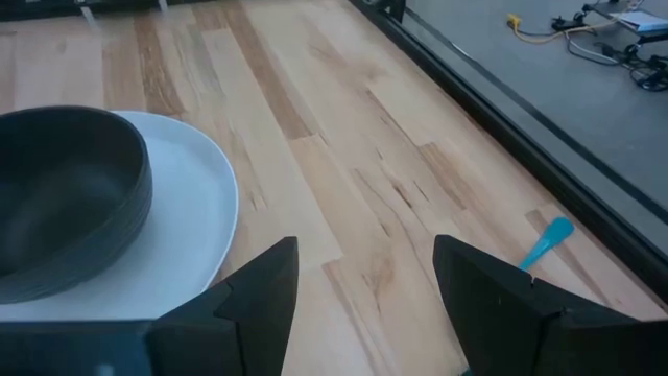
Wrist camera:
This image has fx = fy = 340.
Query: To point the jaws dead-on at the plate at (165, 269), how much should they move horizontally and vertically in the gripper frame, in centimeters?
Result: 14.2 centimeters left, then 9.4 centimeters down.
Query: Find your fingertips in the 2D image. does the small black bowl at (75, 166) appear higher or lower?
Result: Higher.
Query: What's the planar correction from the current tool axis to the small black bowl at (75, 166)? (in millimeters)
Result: 222 millimeters left, then 22 millimeters down.
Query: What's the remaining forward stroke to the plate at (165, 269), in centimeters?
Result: 12.7 centimeters.
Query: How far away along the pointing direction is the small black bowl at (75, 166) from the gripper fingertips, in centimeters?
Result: 16.7 centimeters.
